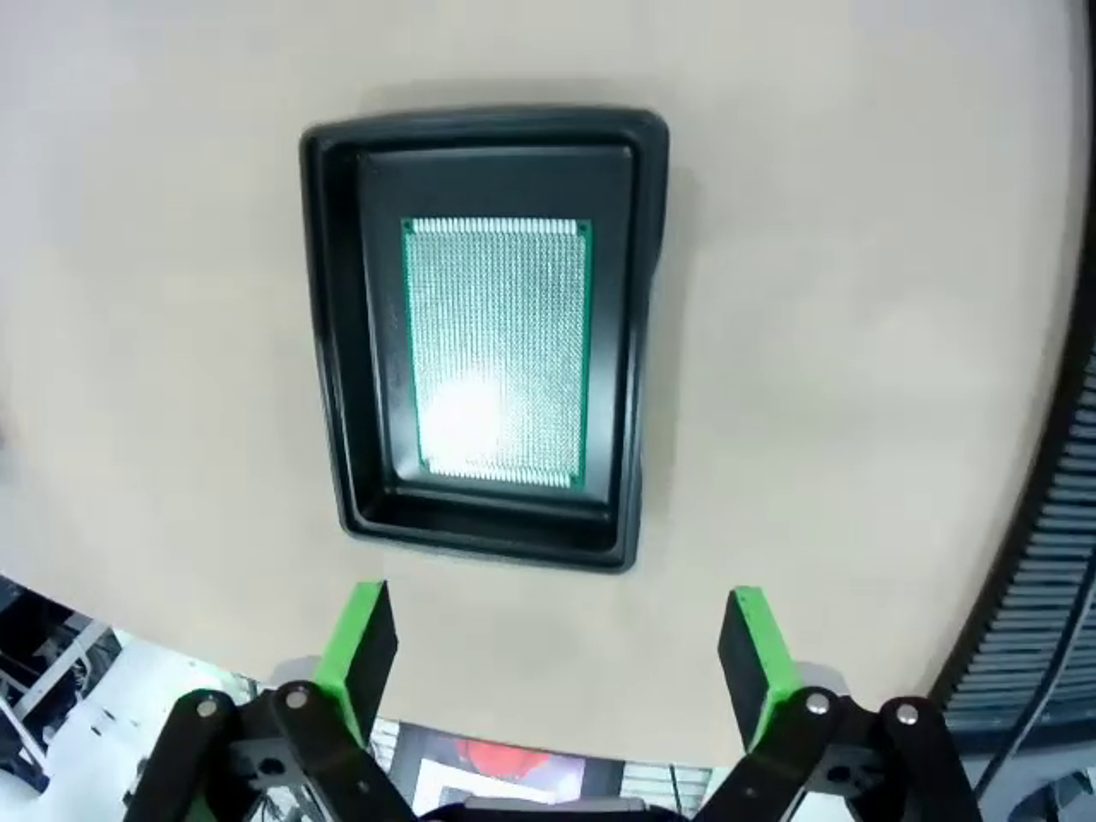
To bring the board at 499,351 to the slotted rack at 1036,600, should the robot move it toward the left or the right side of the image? right
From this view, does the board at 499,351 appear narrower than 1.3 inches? no
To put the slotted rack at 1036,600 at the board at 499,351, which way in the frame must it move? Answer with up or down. up
